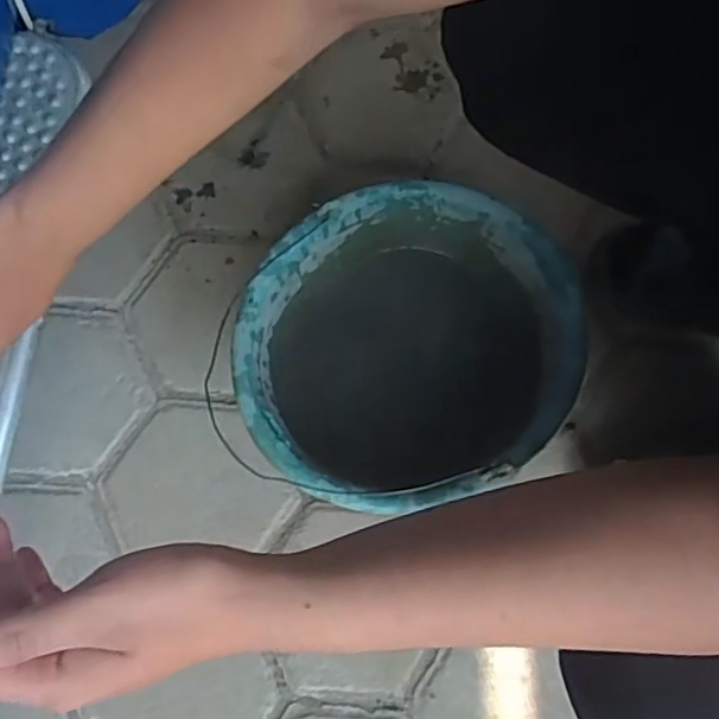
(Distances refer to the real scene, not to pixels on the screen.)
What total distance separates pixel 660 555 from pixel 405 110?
2.292ft

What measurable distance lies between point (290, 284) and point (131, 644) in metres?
0.422

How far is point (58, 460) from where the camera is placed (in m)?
0.792

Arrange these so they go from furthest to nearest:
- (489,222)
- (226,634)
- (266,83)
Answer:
(489,222), (266,83), (226,634)

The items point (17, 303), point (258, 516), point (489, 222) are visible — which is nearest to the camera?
point (17, 303)

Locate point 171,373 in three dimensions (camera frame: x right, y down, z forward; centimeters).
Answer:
(-21.5, 1.6, 81.5)

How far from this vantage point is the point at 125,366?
815mm

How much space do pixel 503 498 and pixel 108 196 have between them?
313mm

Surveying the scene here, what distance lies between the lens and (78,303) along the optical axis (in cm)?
83.3

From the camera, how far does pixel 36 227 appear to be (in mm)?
469

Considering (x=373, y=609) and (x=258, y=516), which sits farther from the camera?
(x=258, y=516)

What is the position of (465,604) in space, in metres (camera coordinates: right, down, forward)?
(0.049, 0.113, 0.329)

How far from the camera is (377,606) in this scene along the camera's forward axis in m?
0.322

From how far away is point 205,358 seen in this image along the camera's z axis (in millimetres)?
826

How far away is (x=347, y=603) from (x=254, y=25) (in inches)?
11.48

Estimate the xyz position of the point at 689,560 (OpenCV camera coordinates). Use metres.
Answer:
(0.156, 0.095, 0.337)

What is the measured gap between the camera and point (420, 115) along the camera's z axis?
89.7 centimetres

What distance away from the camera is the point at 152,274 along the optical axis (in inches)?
33.35

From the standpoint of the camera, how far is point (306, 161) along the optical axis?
35.01 inches

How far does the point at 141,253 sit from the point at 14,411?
33.8 cm

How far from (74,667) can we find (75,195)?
0.291 m

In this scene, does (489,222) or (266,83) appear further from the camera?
(489,222)

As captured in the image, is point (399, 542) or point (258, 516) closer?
point (399, 542)
